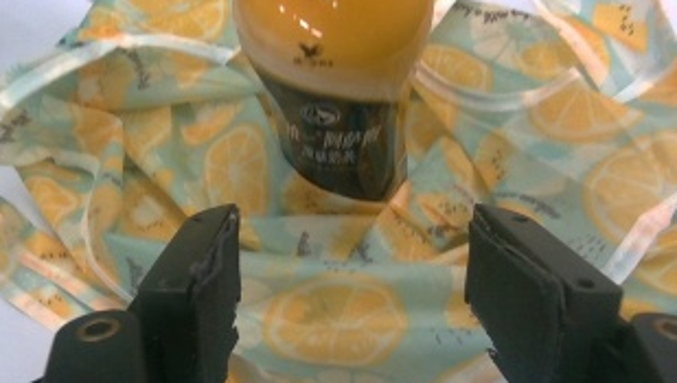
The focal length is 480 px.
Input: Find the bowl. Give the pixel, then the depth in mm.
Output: Bowl not found.
Input: Report the point-to-point distance between pixel (121, 40) and pixel (483, 176). Answer in mm. Just the number.
Output: 178
Input: Does the gap between the lens and the bottle exceed 200 millimetres?
Output: No.
